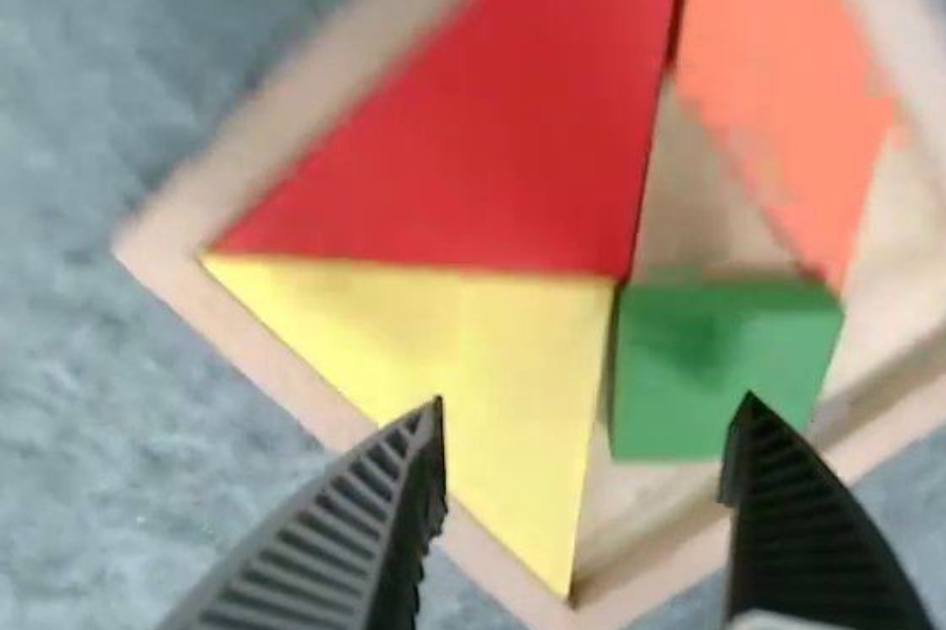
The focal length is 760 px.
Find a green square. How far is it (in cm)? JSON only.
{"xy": [700, 343], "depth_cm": 13.0}
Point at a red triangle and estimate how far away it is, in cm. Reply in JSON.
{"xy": [497, 152], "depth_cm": 11.9}
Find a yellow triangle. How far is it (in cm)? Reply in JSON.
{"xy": [509, 347], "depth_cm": 13.5}
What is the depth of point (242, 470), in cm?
15.2
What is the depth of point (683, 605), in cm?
17.2
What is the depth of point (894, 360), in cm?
14.5
